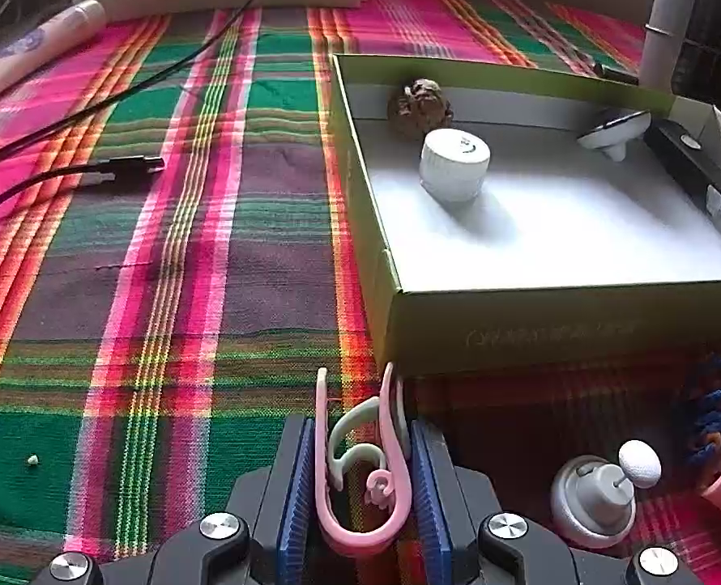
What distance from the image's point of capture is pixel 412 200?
19.3 centimetres

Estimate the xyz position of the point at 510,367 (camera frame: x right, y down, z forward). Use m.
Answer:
(0.045, 0.022, 0.143)

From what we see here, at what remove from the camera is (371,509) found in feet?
0.381

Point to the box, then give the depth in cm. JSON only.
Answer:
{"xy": [603, 320], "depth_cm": 13.2}

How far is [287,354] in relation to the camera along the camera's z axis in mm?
144

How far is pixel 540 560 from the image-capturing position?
0.068 meters

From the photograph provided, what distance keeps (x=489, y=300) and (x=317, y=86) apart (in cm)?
18.7

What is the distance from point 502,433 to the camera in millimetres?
132

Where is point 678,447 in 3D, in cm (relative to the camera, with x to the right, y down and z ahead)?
(10.1, 4.9, 13.0)

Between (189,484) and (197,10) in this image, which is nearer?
(189,484)

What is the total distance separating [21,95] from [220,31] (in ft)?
0.486

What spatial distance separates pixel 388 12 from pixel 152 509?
1.299 ft

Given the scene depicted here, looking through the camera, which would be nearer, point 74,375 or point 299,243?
point 74,375

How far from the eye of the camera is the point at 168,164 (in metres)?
0.204

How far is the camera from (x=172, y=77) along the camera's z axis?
26.1 centimetres

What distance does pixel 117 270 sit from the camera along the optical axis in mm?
161

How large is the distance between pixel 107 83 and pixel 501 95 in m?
0.226

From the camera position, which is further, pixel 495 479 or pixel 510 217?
pixel 510 217
